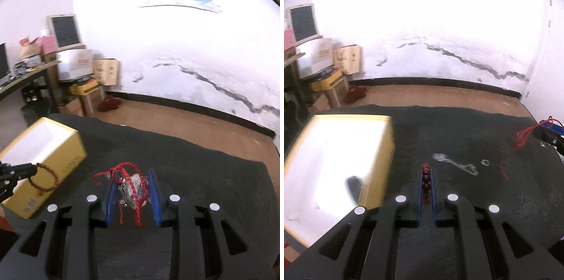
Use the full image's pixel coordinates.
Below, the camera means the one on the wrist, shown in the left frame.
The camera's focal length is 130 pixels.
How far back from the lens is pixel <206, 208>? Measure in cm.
Approximately 6.8 cm.

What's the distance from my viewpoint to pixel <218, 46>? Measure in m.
About 0.894 m from the camera.

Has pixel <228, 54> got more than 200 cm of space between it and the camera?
no

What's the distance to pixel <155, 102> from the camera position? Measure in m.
The camera is 1.631 m from pixel <155, 102>.

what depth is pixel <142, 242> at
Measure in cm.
Pixel <142, 242> sits about 22.5 cm away.

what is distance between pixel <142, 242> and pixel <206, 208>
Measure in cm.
Best guess: 24.2 cm.

